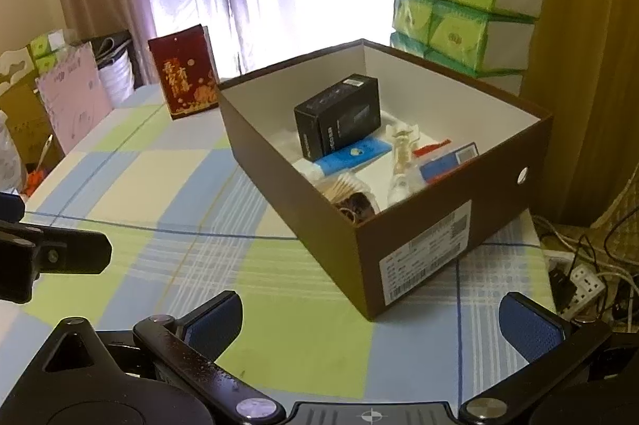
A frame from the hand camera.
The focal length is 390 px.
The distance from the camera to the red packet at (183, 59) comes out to 57.7 cm.
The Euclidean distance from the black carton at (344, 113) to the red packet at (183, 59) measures 32.0 cm.
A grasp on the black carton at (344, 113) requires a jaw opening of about 7.9 cm.
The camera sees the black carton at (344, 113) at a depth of 48.8 cm.
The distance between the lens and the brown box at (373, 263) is 28.4 cm.
